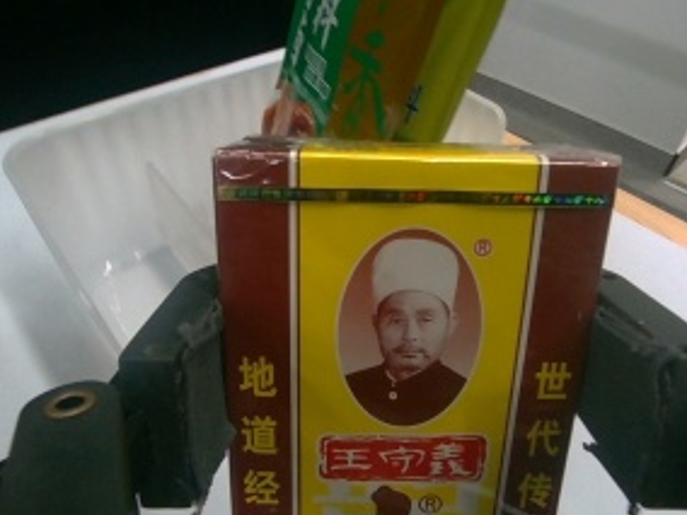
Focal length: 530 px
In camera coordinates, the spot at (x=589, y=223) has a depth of 7.7 centimeters.
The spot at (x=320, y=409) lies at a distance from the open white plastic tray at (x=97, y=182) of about 25.0 centimeters.
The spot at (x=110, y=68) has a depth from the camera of 102.4 centimeters.
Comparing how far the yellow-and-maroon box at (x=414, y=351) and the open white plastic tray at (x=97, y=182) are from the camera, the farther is the open white plastic tray.
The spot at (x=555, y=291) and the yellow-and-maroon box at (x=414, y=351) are 2.3 centimeters apart.
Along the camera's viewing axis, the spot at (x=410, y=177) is 7.5 centimeters out.
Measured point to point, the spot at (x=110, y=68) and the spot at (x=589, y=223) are 112.4 centimeters apart.
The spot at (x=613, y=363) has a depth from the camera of 7.6 centimeters.
